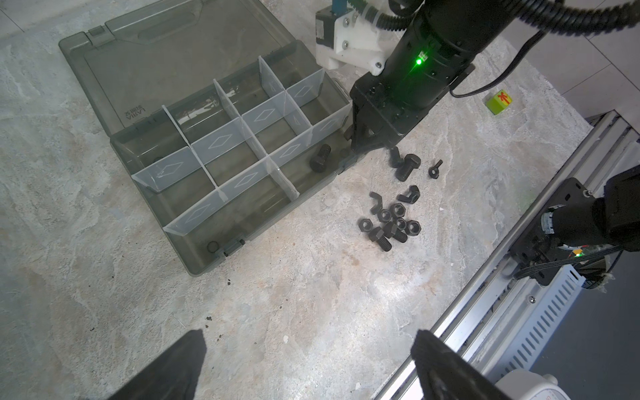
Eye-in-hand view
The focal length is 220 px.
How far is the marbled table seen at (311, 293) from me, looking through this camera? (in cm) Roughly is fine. It's 31 centimetres away.
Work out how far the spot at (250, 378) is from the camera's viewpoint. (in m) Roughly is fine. Close to 0.28 metres.
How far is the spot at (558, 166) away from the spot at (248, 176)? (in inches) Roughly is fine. The distance is about 22 inches.
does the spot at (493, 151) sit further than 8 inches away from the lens Yes.
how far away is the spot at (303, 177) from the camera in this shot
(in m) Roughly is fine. That's 0.35 metres.
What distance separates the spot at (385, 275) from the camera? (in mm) About 330 millimetres from the camera.
